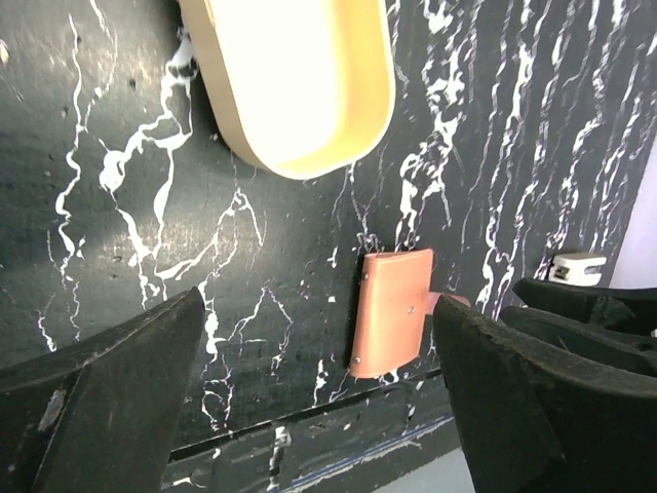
Looking at this photo, what's the depth of the card holder seen at (x=395, y=313)?
Options: 0.078 m | 0.335 m | 0.161 m | 0.037 m
-> 0.335 m
For this image, determine the depth of the surface at (x=398, y=97).
Options: 0.300 m | 0.146 m
-> 0.300 m
Between the surface at (x=194, y=248) and the surface at (x=343, y=312), which is further from where the shot was taken?
Options: the surface at (x=194, y=248) | the surface at (x=343, y=312)
-> the surface at (x=343, y=312)
Can you tell how far the surface at (x=294, y=421) is from the camera?
Options: 0.228 m | 0.332 m
-> 0.332 m
how far is it the card holder seen at (x=395, y=313) to the tray seen at (x=298, y=154)
Options: 0.053 m | 0.092 m | 0.282 m | 0.161 m
-> 0.161 m
camera to the tray seen at (x=298, y=154) distance pls
Options: 0.247 m | 0.402 m
-> 0.247 m
At what distance from the camera does the surface at (x=299, y=84) appear?
Options: 0.118 m | 0.245 m
-> 0.245 m
